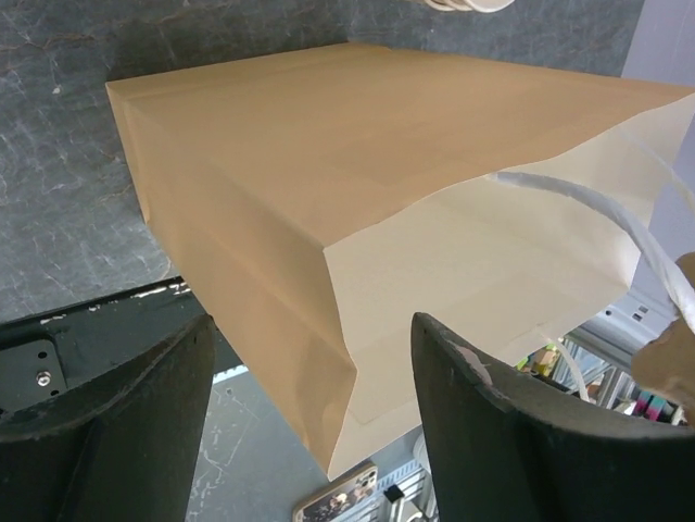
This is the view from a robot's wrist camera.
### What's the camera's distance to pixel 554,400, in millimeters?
Roughly 82 mm.

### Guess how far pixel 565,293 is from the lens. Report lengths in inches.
Roughly 11 in.

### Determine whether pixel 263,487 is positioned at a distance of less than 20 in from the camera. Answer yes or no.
No.

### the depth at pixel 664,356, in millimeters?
Roughly 186 mm.

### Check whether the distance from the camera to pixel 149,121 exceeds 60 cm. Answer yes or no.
No.

